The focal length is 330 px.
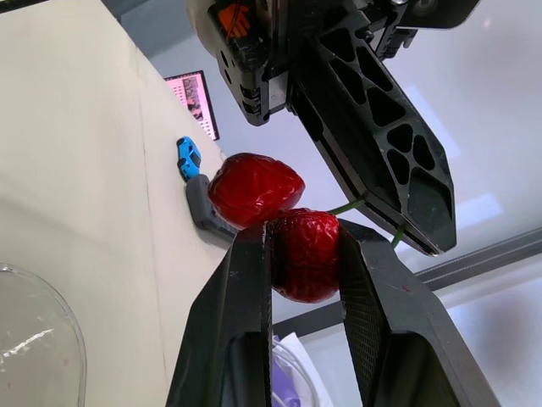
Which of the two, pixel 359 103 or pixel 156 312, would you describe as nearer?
pixel 359 103

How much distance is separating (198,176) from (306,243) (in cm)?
47.9

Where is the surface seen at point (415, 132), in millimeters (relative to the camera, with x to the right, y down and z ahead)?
(39, -20, 89)

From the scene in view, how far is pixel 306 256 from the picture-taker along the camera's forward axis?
3.46 inches

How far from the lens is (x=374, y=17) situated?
0.122 meters

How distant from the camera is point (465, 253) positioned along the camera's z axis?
794mm

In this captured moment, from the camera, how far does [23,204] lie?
0.808 feet

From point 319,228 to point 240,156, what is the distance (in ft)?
0.132

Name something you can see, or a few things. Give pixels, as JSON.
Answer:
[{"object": "green stem", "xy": [352, 206]}]

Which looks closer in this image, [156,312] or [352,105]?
[352,105]

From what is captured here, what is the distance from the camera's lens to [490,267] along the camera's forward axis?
768 mm

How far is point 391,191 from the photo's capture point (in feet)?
0.297

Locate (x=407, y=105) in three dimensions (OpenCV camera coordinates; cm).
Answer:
(3.8, -2.8, 9.2)

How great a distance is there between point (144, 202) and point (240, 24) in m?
0.349

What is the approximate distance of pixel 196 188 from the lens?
20.86 inches

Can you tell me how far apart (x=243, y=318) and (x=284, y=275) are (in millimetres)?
31

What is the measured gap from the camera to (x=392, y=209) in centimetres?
9.2

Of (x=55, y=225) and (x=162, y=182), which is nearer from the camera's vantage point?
(x=55, y=225)
